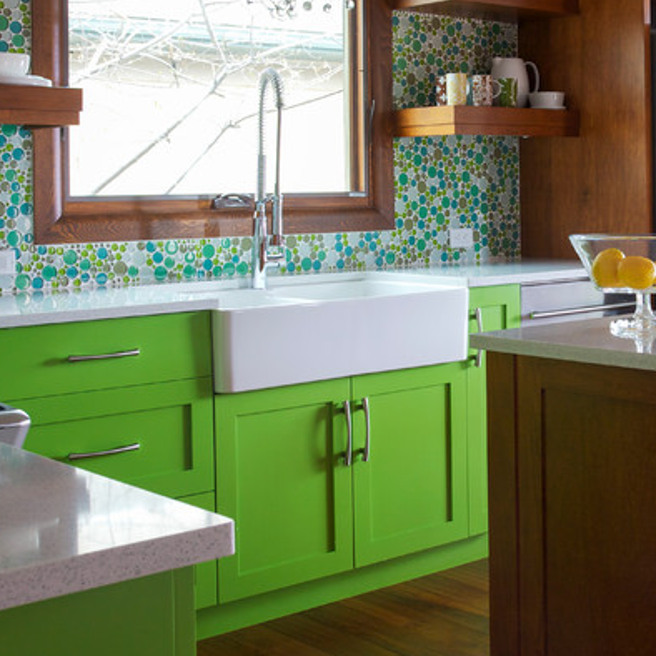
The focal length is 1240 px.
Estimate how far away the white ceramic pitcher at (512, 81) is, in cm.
474.8
